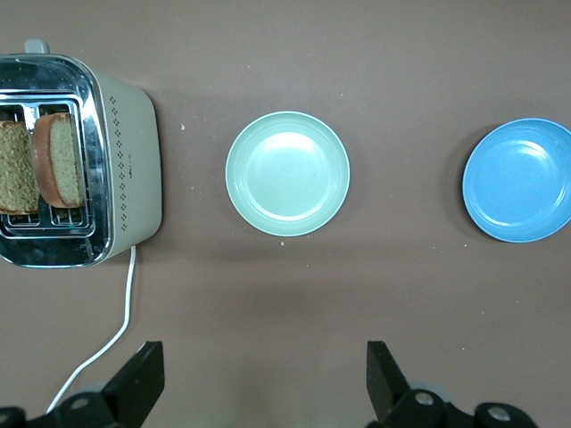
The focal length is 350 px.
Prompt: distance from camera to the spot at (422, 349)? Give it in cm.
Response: About 61.6 cm.

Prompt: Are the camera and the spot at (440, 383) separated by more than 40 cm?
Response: Yep.

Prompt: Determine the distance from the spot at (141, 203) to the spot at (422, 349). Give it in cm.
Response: Somewhere around 53.2 cm.

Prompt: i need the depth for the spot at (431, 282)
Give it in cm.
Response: Close to 59.6 cm.

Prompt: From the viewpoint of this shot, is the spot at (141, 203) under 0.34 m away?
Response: Nope.

